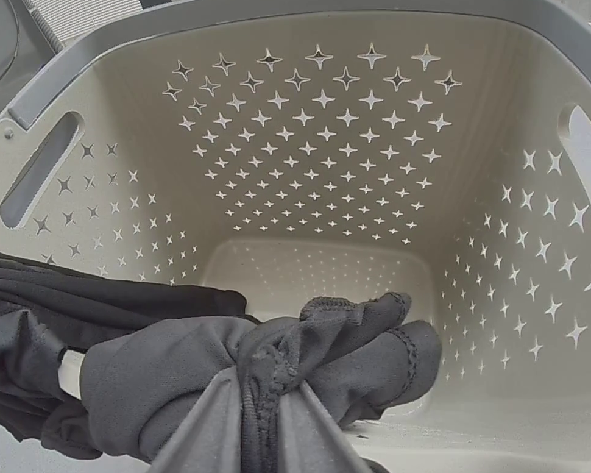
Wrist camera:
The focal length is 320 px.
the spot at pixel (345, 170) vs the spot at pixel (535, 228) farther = spot at pixel (345, 170)
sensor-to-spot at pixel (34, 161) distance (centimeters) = 19.0
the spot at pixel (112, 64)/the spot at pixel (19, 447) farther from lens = spot at pixel (19, 447)
